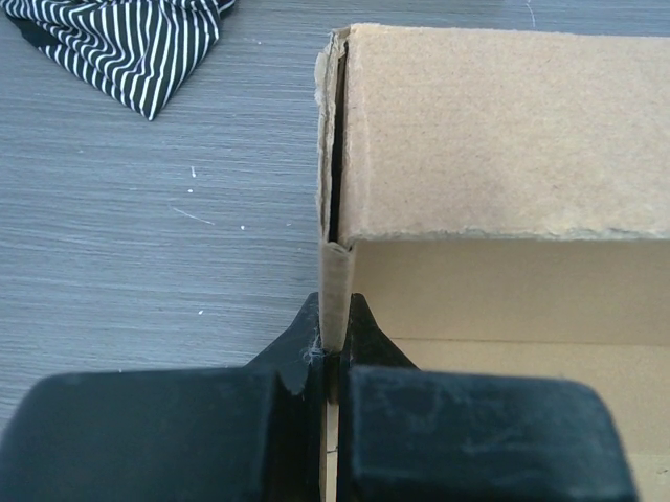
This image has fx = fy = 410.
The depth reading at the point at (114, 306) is 306 mm.
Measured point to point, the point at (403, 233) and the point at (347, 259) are 12 mm apart.
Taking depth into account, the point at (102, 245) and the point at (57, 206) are 54 mm apart.
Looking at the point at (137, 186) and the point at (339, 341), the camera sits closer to the point at (339, 341).
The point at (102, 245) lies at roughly 321 mm from the camera.
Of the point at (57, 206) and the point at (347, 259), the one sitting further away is the point at (57, 206).
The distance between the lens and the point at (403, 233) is 66 mm.
